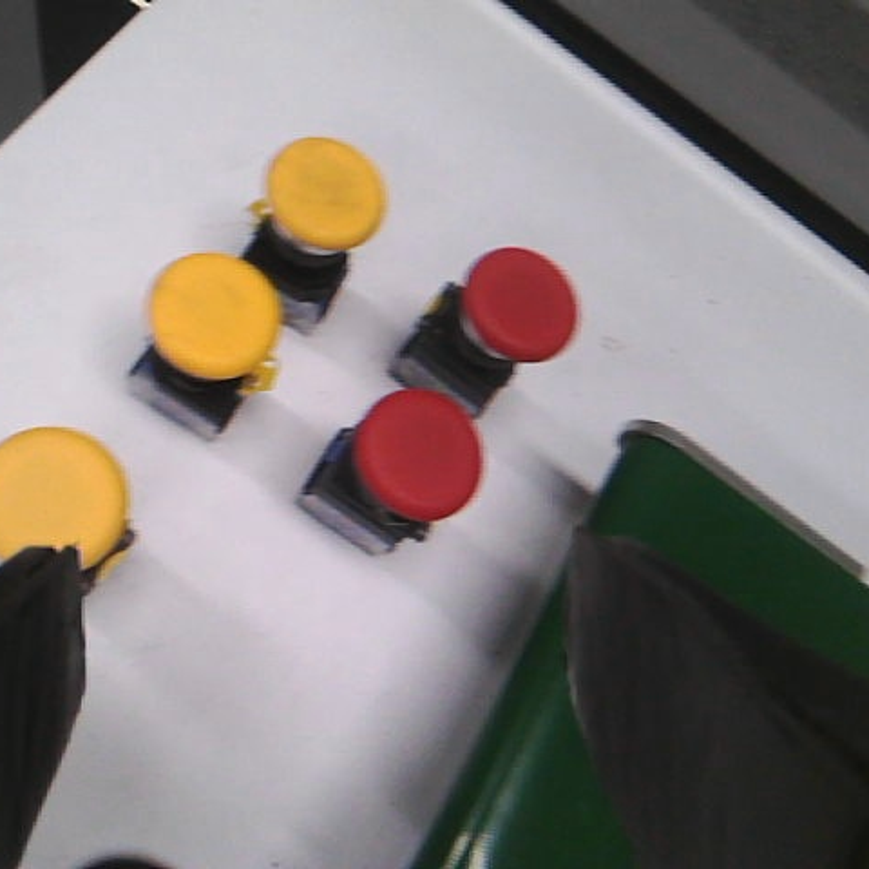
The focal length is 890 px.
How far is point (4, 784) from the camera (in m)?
0.090
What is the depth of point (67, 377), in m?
0.309
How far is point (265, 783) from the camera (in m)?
0.284
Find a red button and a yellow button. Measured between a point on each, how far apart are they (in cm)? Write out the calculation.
Red button: at (417, 442), depth ≈ 25.1 cm
Yellow button: at (324, 189), depth ≈ 27.0 cm
Gap in the image plane ≈ 8.0 cm
Depth gap = 27.0 − 25.1 = 1.9 cm
Straight-line distance = √(gap in the image plane² + depth gap²) = √(8.0² + 1.9²) = 8.2 cm
